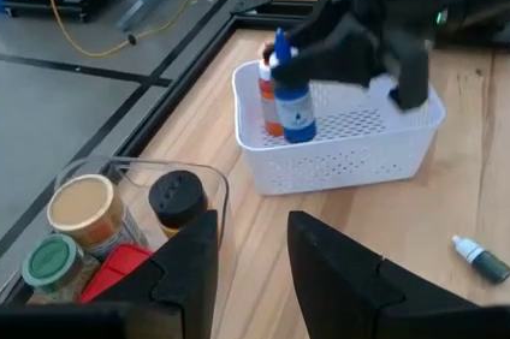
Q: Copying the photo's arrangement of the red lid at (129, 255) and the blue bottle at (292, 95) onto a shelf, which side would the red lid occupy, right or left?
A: Left.
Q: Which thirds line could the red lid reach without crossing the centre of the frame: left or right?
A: Left.
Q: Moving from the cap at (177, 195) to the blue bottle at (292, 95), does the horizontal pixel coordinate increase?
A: Yes.
